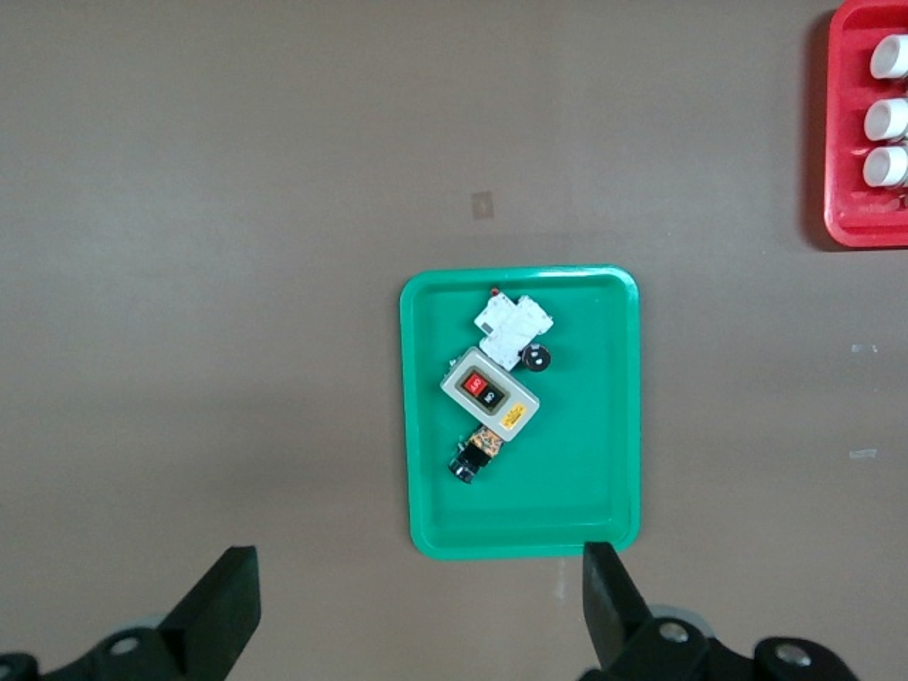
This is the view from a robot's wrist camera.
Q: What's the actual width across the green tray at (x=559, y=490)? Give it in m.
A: That'd be about 0.261 meters.
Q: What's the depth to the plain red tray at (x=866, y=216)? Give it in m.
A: It's about 0.619 meters away.
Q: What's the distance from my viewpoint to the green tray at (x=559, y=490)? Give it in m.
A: It's 0.652 meters away.
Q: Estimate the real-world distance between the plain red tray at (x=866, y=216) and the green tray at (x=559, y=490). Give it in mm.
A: I get 470 millimeters.
